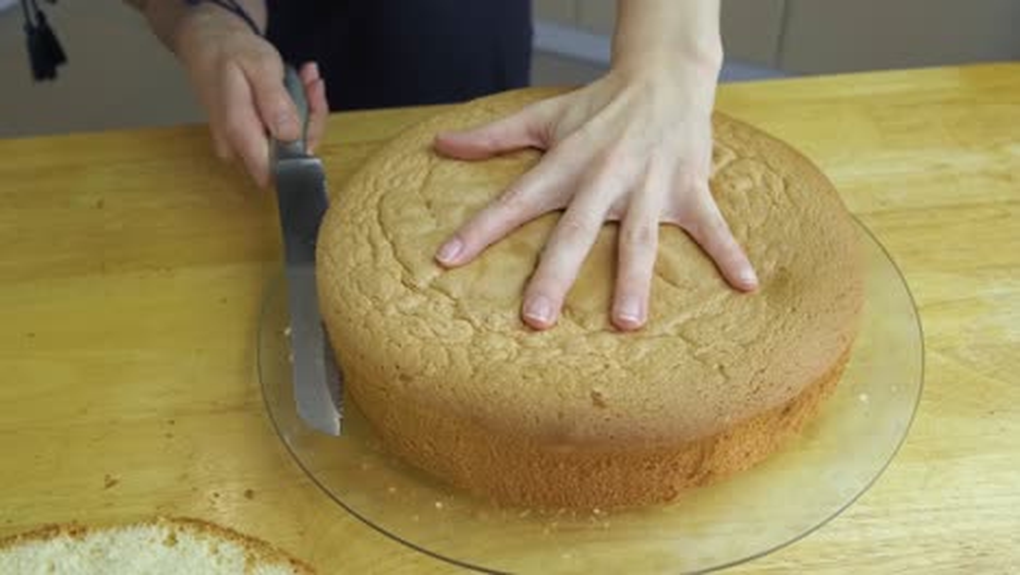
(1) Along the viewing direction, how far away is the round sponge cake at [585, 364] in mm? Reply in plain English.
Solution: The distance from the camera to the round sponge cake at [585, 364] is 867 mm.
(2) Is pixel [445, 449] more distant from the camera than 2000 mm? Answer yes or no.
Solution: no
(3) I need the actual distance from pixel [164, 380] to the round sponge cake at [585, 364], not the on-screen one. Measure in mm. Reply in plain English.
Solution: The estimated distance from the round sponge cake at [585, 364] to pixel [164, 380] is 249 mm.
